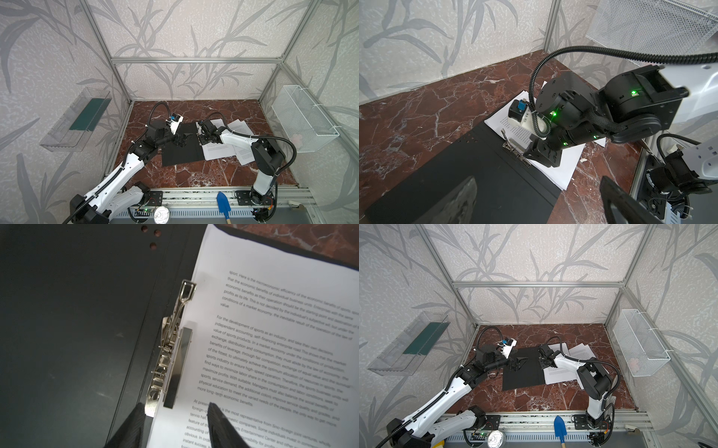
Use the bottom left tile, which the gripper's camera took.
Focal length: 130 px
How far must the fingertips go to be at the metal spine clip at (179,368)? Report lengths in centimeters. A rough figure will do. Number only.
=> 3
